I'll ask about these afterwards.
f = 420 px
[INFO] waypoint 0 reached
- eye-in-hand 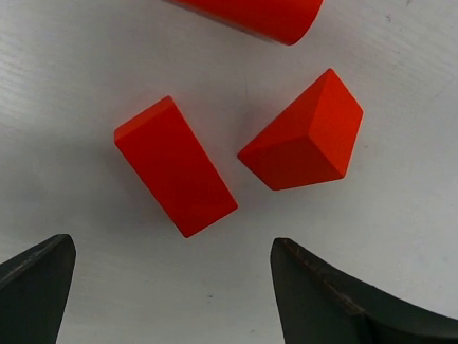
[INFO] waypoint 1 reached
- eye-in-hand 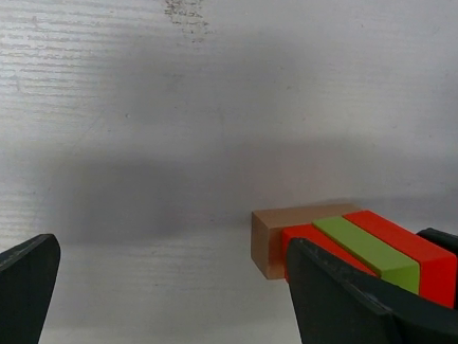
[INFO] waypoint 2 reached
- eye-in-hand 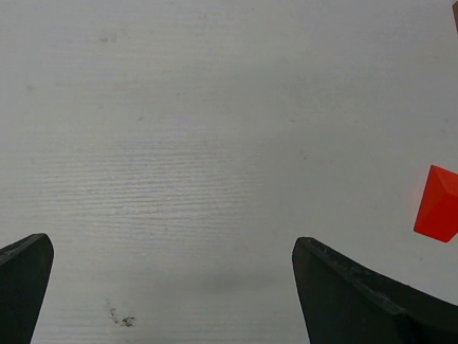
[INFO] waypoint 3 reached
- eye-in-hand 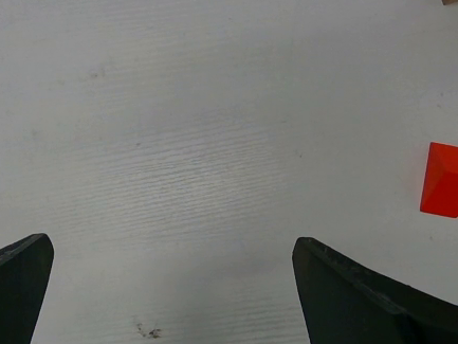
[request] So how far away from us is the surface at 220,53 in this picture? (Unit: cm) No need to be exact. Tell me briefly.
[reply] Somewhere near 30 cm.
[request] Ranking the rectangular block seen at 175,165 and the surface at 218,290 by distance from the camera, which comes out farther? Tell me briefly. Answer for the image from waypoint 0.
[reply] Looks like the surface at 218,290.
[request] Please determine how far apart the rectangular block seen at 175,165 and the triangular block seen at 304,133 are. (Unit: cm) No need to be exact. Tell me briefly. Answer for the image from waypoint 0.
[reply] Best guess: 5 cm.
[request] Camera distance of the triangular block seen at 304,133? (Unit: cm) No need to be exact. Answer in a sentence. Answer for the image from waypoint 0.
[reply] The depth is 15 cm.
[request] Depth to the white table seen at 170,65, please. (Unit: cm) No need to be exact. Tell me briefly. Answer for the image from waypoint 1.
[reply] Somewhere near 17 cm.
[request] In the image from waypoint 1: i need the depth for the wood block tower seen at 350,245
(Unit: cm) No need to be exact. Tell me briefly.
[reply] 15 cm or so.
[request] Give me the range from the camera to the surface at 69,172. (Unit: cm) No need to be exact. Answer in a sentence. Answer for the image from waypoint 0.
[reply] The camera is 15 cm from the surface at 69,172.
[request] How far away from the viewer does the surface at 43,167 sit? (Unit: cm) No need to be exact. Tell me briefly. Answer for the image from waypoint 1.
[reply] Approximately 17 cm.
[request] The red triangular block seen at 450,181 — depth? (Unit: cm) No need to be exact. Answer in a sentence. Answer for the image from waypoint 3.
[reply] Its depth is about 27 cm.
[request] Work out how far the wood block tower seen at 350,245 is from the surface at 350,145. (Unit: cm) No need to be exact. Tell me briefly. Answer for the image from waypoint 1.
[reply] roughly 6 cm
